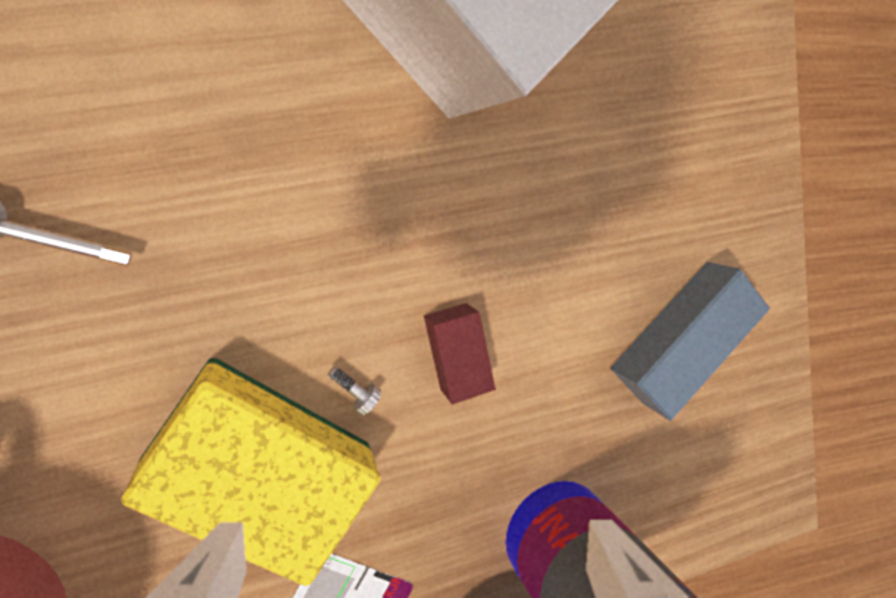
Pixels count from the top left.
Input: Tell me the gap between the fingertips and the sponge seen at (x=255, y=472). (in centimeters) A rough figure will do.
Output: Roughly 13 cm
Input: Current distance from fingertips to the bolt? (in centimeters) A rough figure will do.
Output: Roughly 15 cm
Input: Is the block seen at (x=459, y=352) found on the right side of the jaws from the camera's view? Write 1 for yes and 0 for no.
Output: 1
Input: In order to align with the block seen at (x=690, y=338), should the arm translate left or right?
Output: Right
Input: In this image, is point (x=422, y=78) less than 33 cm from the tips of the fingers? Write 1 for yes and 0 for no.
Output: 1
